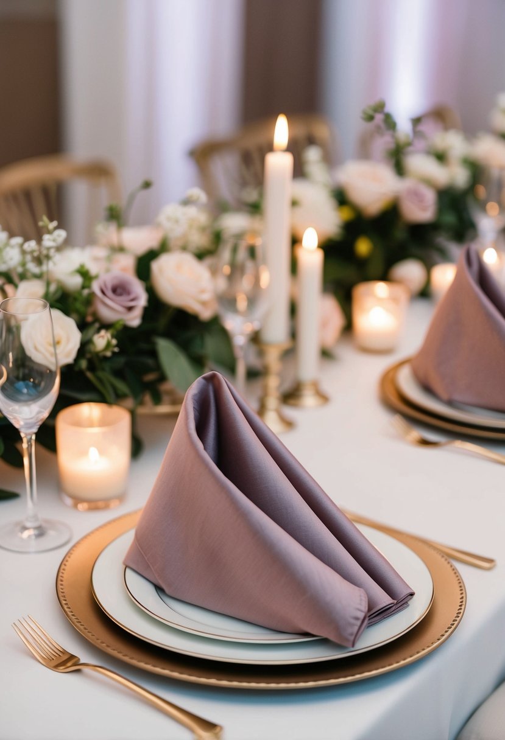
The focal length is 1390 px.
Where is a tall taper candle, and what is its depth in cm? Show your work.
Position in the image: (278, 236)
Edges: (275, 342), (280, 116)
Span in pixels = √((280 − 275)² + (342 − 116)²) = 226 px
Real span ≈ 25.0 cm
Depth = focal length × real span / span in pixels = 1390 × 25.0 / 226 = 153.8 cm
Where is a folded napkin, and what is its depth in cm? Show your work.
Position in the image: (255, 530)
Edges: (167, 450), (364, 625)
Span in pixels = √((364 − 167)² + (625 − 450)²) = 264 px
Real span ≈ 20.4 cm
Depth = focal length × real span / span in pixels = 1390 × 20.4 / 264 = 107.4 cm
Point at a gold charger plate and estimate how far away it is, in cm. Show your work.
Position in the image: (251, 674)
Edges: (65, 612), (444, 639)
Span in pixels = √((444 − 65)² + (639 − 612)²) = 380 px
Real span ≈ 28.8 cm
Depth = focal length × real span / span in pixels = 1390 × 28.8 / 380 = 105.3 cm
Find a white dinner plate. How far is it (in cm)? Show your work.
Position in the image: (245, 650)
Edges: (106, 612), (426, 612)
Span in pixels = 426 − 106 = 320 px
Real span ≈ 24.3 cm
Depth = focal length × real span / span in pixels = 1390 × 24.3 / 320 = 105.6 cm
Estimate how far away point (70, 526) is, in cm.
126.5
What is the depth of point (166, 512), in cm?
109.0
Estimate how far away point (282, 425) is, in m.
1.509
